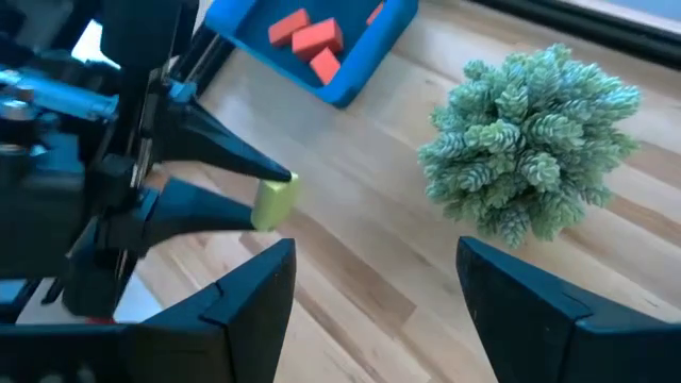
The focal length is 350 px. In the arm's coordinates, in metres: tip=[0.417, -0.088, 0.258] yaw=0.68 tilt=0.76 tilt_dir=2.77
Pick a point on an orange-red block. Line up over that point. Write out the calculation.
Orange-red block: pixel (320, 36)
Going straight down, the gripper lands at: (470, 278)
Gap right in the image ≈ -0.150 m
Gap up in the image ≈ 0.301 m
Image right, in the arm's axes = (cos(yaw), sin(yaw)) = (cos(0.68), sin(0.68)) = (0.778, 0.629)
Image up, in the arm's axes = (-sin(yaw), cos(yaw)) = (-0.629, 0.778)
Move = gap right × image right + gap up × image up = -0.150 × (0.778, 0.629) + 0.301 × (-0.629, 0.778) = (-0.306, 0.140) m
Target = tip + move = (0.417, -0.088) + (-0.306, 0.140) = (0.111, 0.052) m
Length of the move = √((-0.306)² + 0.140²) = 0.337 m
Already lined up (within 0.02 m)? 0.337 ≥ 0.02, so no
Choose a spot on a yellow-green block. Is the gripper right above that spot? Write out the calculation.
Yellow-green block: pixel (278, 193)
Going straight down, the gripper lands at: (470, 278)
Gap right in the image ≈ -0.083 m
Gap up in the image ≈ 0.043 m
Image right, in the arm's axes = (cos(yaw), sin(yaw)) = (cos(0.68), sin(0.68)) = (0.778, 0.629)
Image up, in the arm's axes = (-sin(yaw), cos(yaw)) = (-0.629, 0.778)
Move = gap right × image right + gap up × image up = -0.083 × (0.778, 0.629) + 0.043 × (-0.629, 0.778) = (-0.092, -0.019) m
Target = tip + move = (0.417, -0.088) + (-0.092, -0.019) = (0.325, -0.107) m
Length of the move = √((-0.092)² + (-0.019)²) = 0.094 m
Lined up (within 0.02 m)? 0.094 ≥ 0.02, so no
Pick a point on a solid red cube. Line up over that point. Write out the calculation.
Solid red cube: pixel (325, 64)
Going straight down, the gripper lands at: (470, 278)
Gap right in the image ≈ -0.144 m
Gap up in the image ≈ 0.259 m
Image right, in the arm's axes = (cos(yaw), sin(yaw)) = (cos(0.68), sin(0.68)) = (0.778, 0.629)
Image up, in the arm's axes = (-sin(yaw), cos(yaw)) = (-0.629, 0.778)
Move = gap right × image right + gap up × image up = -0.144 × (0.778, 0.629) + 0.259 × (-0.629, 0.778) = (-0.275, 0.111) m
Target = tip + move = (0.417, -0.088) + (-0.275, 0.111) = (0.142, 0.023) m
Length of the move = √((-0.275)² + 0.111²) = 0.297 m
Already lined up (within 0.02 m)? 0.297 ≥ 0.02, so no
